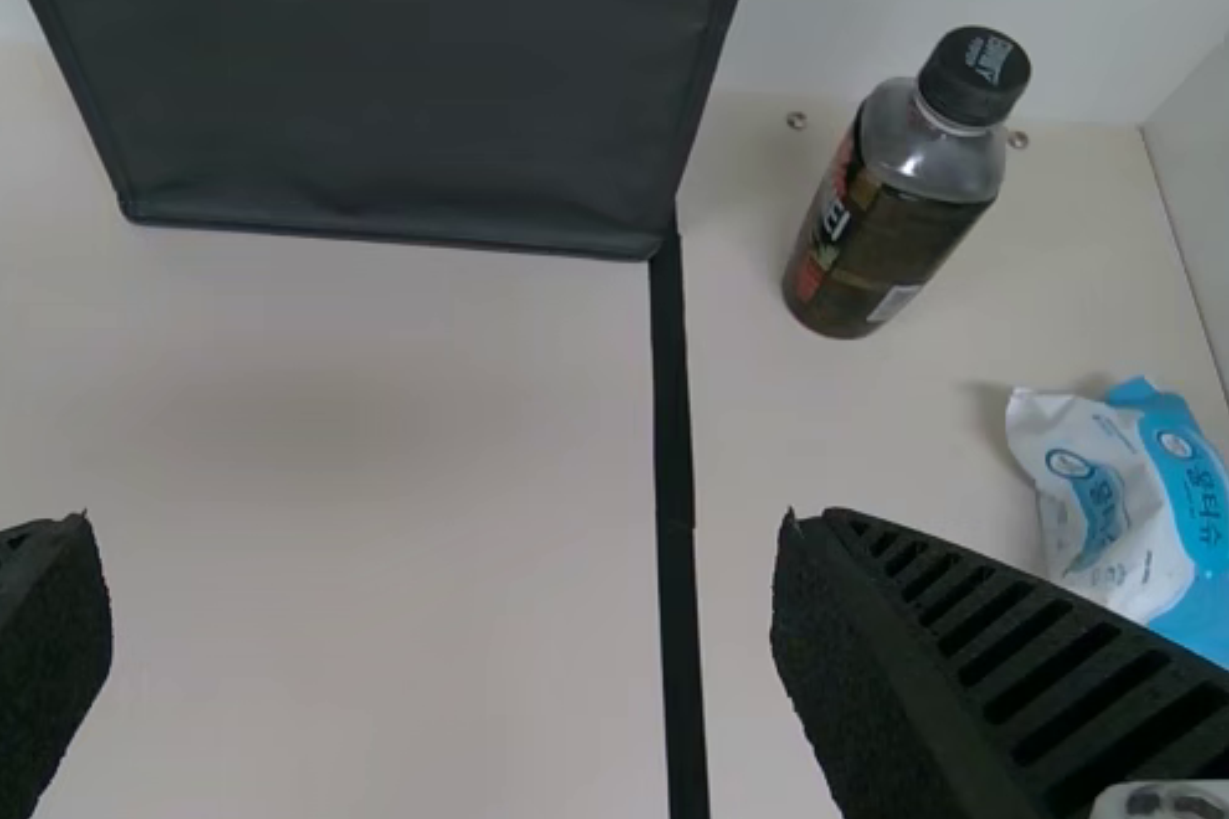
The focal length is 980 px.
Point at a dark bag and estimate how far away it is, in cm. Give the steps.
Position in the image: (435, 63)
Opposite edges: (63, 70), (711, 70)
Size in the image = 711 - 63 = 648 px
Actual size ≈ 28.9 cm
Distance = focal length × actual size / size in the image = 980 × 28.9 / 648 = 43.7 cm
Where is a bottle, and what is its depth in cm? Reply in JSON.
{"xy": [919, 162], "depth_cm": 41.5}
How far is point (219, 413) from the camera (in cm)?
48.1
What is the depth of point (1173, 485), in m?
0.424
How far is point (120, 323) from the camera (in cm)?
49.8
